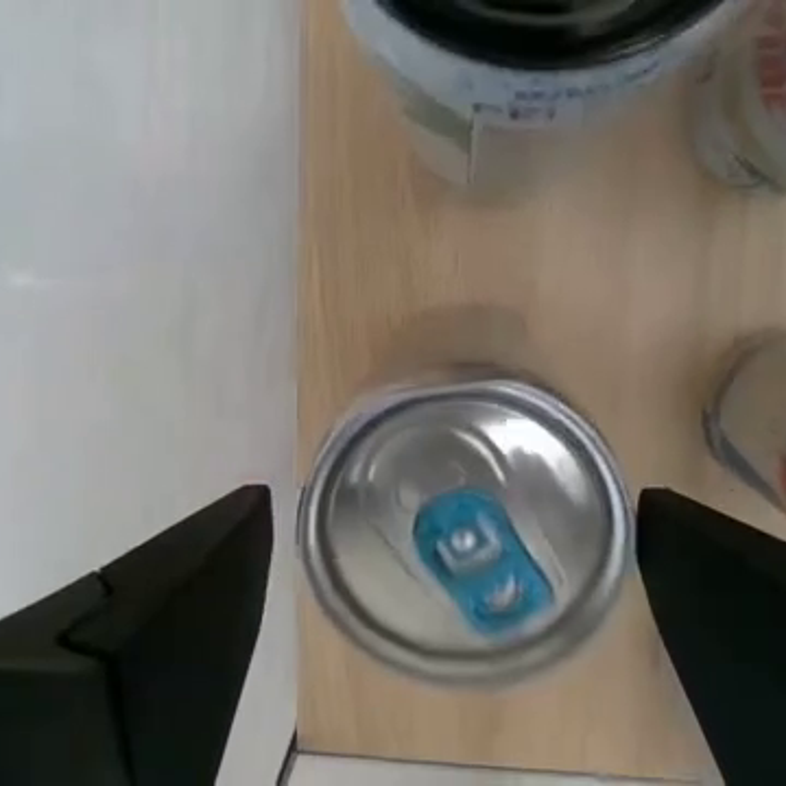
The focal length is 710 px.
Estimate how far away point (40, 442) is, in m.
0.304
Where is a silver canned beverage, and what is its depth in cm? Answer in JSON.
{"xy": [511, 68], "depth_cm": 7.9}
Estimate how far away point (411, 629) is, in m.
0.115
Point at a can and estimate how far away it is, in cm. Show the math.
Pixel: (463, 514)
Edge pixels: (300, 527), (629, 527)
Apparent size = 629 - 300 = 329 px
Actual size ~ 5.2 cm
Depth = focal length * actual size / apparent size = 710 * 5.2 / 329 = 11.2 cm
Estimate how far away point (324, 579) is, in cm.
11.4
